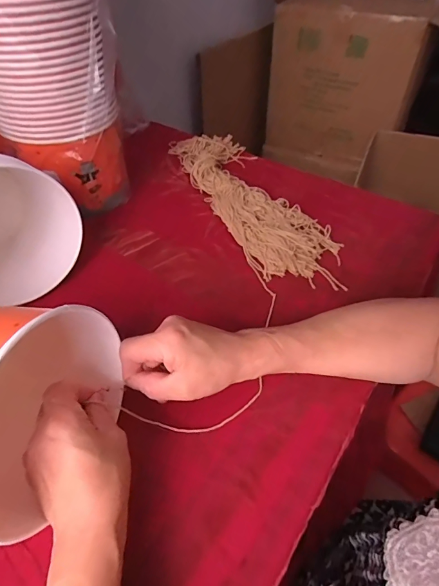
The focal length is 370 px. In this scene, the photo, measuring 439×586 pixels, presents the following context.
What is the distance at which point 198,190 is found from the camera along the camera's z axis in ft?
2.044

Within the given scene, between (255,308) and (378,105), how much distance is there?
1102 millimetres

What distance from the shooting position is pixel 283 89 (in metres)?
1.293

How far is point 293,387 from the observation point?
375mm

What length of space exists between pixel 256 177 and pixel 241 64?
0.753 meters

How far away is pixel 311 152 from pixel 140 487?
1.383 meters

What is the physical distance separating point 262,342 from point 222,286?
0.147 meters

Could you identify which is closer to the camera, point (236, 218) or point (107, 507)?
point (107, 507)

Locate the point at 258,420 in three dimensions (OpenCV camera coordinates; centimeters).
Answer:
(3.7, 12.2, 35.5)

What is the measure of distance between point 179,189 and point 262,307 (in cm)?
29.2

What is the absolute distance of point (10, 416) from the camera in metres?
0.306

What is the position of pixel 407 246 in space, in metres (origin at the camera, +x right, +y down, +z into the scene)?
(0.264, -0.066, 0.520)

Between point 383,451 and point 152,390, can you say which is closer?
point 152,390

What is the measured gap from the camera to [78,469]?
0.256m

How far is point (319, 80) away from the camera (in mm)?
1190

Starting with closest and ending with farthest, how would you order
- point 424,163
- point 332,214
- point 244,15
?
point 332,214 → point 424,163 → point 244,15

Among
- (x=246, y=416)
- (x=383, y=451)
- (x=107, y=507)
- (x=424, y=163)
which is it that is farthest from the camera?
(x=424, y=163)

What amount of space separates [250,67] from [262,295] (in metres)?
1.055

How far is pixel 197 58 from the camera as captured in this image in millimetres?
1091

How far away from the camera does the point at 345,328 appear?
35.6cm

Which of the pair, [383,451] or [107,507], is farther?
[383,451]

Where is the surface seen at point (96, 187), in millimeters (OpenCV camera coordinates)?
(-181, -156, 545)

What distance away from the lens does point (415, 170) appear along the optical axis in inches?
41.89
